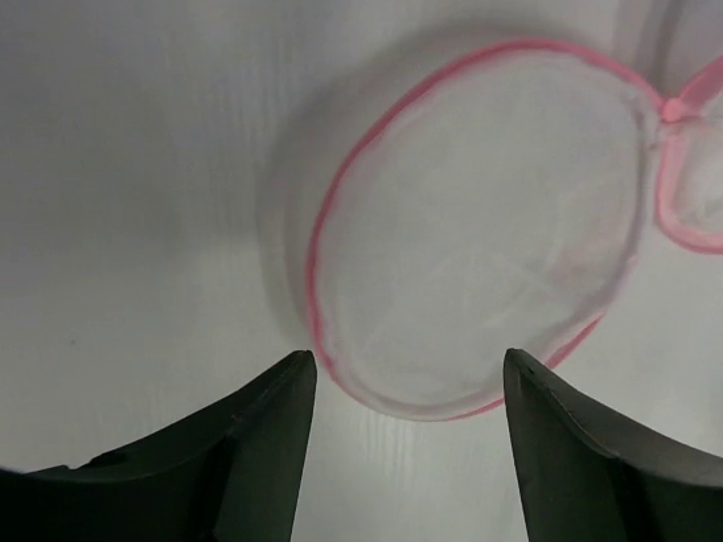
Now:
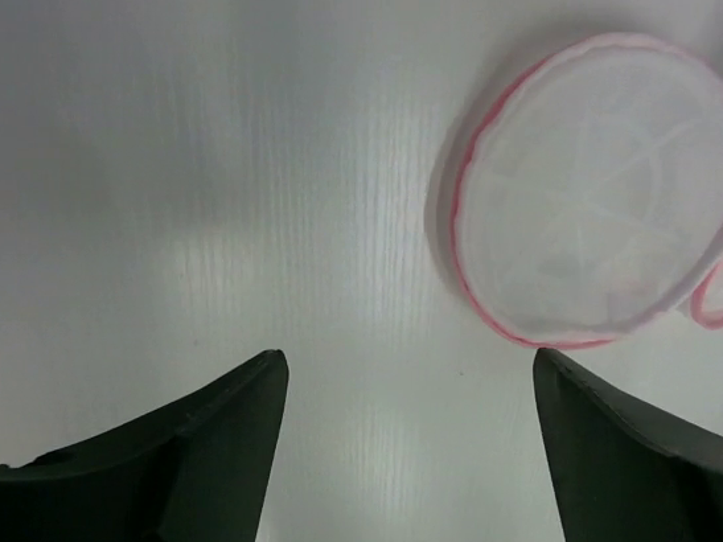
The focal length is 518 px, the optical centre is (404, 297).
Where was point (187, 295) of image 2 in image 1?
out of view
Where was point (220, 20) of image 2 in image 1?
out of view
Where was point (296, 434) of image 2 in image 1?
[181, 252]
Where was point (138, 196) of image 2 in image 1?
out of view
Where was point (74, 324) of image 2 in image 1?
out of view
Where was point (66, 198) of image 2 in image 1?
out of view
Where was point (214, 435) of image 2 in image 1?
on the gripper
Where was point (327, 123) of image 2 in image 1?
out of view
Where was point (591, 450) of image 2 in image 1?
on the gripper
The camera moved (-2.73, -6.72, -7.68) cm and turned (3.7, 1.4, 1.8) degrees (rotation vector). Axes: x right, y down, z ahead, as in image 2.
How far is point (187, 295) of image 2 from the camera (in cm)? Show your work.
Same point in image 1: out of view, so can't triangulate
Estimated depth ≈ 19.6 cm
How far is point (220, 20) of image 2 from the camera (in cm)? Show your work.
Same point in image 1: out of view, so can't triangulate
Estimated depth ≈ 16.4 cm
